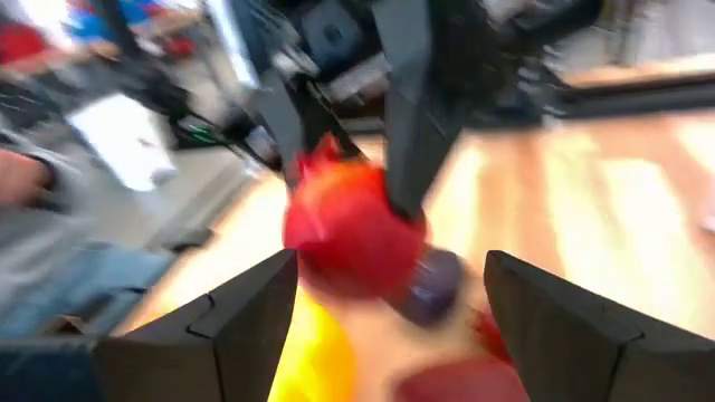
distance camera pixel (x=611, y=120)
around 45.8 centimetres
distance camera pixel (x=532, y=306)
around 8.2 centimetres
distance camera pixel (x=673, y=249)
around 28.2 centimetres
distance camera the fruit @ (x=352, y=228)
around 11.0 centimetres
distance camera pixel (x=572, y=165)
around 40.0 centimetres
